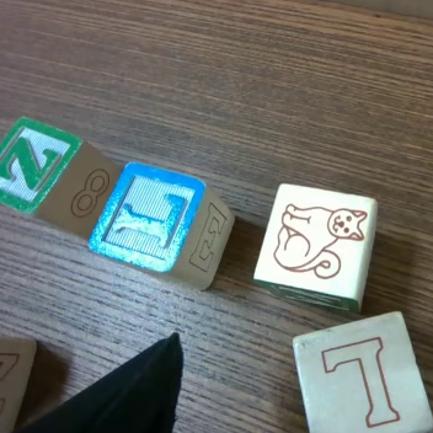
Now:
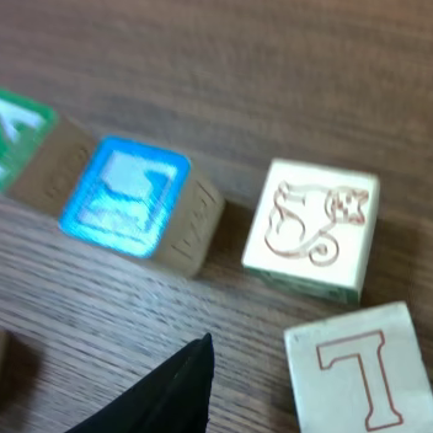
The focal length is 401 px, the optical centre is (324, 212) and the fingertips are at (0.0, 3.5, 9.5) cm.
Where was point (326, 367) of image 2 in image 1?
[330, 370]
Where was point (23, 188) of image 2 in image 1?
[52, 209]
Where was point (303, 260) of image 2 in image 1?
[308, 273]
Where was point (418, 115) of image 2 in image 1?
[414, 134]
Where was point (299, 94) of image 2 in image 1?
[302, 115]
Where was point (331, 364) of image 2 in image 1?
[335, 368]
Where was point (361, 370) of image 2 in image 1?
[361, 373]
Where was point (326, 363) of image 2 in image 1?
[330, 367]
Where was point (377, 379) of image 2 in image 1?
[376, 381]
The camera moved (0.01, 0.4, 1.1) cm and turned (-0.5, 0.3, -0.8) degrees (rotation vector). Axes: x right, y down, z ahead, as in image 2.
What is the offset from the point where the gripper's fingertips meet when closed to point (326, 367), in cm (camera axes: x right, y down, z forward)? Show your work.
In image 1: (330, 370)
Lens distortion: small
Without the rotation = (330, 370) rotated by (0.5, -0.3, 0.8) degrees = (326, 366)
Parallax in y = 366 - 367 = -1 px, too small to triangulate
Depth ≈ 8.9 cm
Right of the camera = (x - centre x) × depth / focal length = (326 - 324) × 8.9 / 401 = 0.0 cm
Down from the camera = (y - centre y) × depth / focal length = (367 - 212) × 8.9 / 401 = 3.4 cm
Offset = (right, down, depth) - fingertips = (0.0, 3.4, 8.9) - (0.0, 3.5, 9.5) = (0.0, -0.1, -0.6) cm
Would closing now pinch that exact spot? yes
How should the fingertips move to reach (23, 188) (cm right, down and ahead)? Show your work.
In image 1: (52, 209)
Lens distortion: small
Without the rotation = (52, 209) rotated by (0.5, -0.3, 0.8) degrees = (49, 202)
Parallax in x = 49 - 23 = 26 px
Pixels from centre = 49 - 324 = -275 px
Depth = (focal length × move right - pixels from centre × move ahead) / parallax = (401 × 0.01 - (-275) × 1.1) / 26 = (4.01 - (-302.5)) / 26 = 306.51 / 26 = 11.8 cm
Right of the camera = (x - centre x) × depth / focal length = (23 - 324) × 11.8 / 401 = -8.9 cm
Down from the camera = (y - centre y) × depth / focal length = (188 - 212) × 11.8 / 401 = -0.7 cm
Offset = (right, down, depth) - fingertips = (-8.9, -0.7, 11.8) - (0.0, 3.5, 9.5) = (-8.9, -4.2, 2.3) cm
Would closing now pinch that exact spot? no
